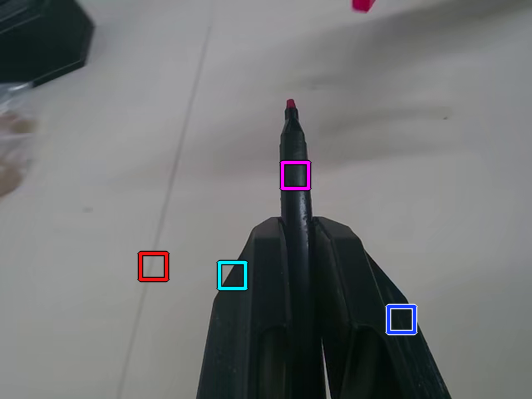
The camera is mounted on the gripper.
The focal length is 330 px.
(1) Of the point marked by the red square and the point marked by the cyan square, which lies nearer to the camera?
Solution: point marked by the cyan square
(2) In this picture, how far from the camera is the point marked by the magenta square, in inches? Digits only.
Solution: 4.0
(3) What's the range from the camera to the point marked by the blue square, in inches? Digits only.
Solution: 2.4
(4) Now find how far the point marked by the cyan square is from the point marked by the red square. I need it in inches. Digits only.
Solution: 8.2
